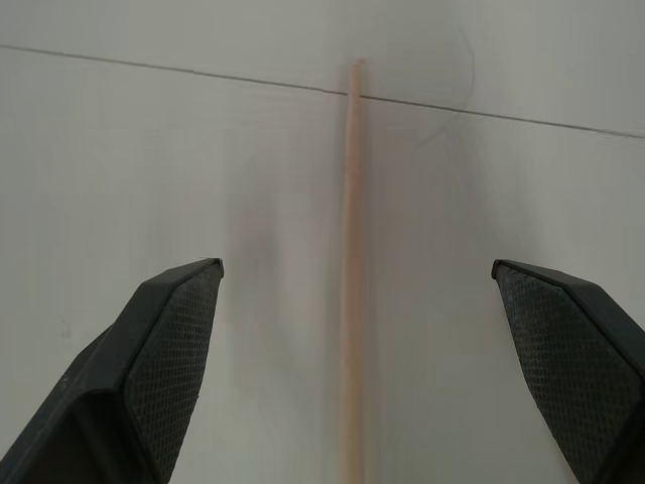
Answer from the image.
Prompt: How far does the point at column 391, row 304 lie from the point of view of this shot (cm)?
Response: 13.5

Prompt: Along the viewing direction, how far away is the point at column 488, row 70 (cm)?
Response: 17.0

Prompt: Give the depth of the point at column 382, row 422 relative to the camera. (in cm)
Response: 12.1

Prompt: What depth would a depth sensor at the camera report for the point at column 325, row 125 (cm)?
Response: 15.8

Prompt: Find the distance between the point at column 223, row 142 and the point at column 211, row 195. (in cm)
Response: 2.2

